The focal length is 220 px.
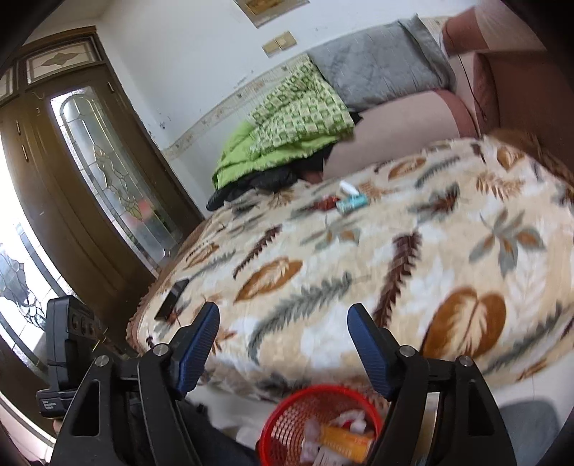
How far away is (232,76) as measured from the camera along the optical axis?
3.067ft

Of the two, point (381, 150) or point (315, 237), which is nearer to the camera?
point (315, 237)

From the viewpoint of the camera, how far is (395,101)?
2.211 feet

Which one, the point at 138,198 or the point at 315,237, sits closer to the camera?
the point at 315,237

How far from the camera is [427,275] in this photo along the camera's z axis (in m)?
0.27

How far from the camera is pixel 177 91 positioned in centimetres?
104.6

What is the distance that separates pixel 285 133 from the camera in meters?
0.80

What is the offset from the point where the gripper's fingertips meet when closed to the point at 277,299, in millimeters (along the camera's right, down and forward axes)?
(-11, 59, 272)

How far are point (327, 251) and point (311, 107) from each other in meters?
0.65

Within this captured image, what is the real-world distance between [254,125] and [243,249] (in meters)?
0.69

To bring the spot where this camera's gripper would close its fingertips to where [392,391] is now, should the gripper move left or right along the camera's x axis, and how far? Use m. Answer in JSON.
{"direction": "right", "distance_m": 0.038}

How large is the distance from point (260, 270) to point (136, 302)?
0.93 metres

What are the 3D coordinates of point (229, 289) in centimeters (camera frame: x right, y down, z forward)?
(-12.6, 9.9, 50.2)

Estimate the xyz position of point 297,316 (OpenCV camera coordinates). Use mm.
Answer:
(24, 112, 346)

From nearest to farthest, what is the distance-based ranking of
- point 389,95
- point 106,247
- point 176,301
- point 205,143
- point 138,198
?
point 176,301, point 389,95, point 106,247, point 138,198, point 205,143

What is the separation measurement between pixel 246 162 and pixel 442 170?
76.2 cm

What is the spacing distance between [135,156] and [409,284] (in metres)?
1.55

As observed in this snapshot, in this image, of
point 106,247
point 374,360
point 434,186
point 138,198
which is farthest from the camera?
point 138,198

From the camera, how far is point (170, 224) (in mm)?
1301

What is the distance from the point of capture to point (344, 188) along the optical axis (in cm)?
61.7

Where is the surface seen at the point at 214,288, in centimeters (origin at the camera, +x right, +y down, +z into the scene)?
(-17.6, 10.4, 54.3)

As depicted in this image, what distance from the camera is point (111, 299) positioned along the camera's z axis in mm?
863

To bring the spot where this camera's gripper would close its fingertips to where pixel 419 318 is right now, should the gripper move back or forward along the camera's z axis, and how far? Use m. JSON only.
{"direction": "forward", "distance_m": 0.108}

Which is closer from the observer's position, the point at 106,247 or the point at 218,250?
the point at 218,250

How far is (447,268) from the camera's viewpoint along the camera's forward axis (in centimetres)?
25.8

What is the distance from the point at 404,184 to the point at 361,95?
476 mm

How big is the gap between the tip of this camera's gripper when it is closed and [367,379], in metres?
0.23
